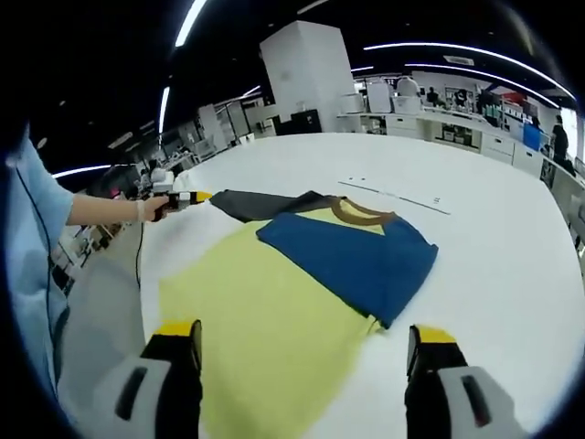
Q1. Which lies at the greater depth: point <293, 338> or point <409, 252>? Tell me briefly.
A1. That would be point <409, 252>.

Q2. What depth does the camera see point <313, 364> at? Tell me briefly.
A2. Point <313, 364> sits about 0.171 m away.

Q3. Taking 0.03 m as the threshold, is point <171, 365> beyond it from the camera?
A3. yep

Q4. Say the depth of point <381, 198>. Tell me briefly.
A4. Roughly 0.395 m from the viewpoint.

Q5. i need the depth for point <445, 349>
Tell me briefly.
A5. Around 0.060 m.

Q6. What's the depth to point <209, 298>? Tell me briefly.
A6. The camera is 0.274 m from point <209, 298>.

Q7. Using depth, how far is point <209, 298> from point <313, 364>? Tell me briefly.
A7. Close to 0.195 m.

